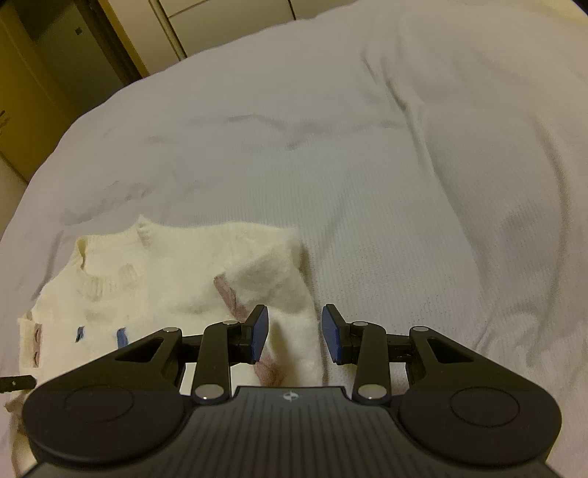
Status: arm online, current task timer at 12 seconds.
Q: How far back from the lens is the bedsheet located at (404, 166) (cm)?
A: Close to 21.8 cm.
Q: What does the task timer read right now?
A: The task timer reads 12 seconds.
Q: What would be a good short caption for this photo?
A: A black gripper over rumpled fabric.
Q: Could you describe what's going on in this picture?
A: A crumpled cream-coloured piece of soft cloth, with a few pinkish-brown and blue patches, lies on a wrinkled grey fabric surface. The black jaws of a gripper reach in from the bottom edge, partly covering the cloth. Tan and brown shapes show in the top left corner.
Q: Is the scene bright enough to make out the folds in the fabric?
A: Yes, the soft, even light shows the folds clearly.
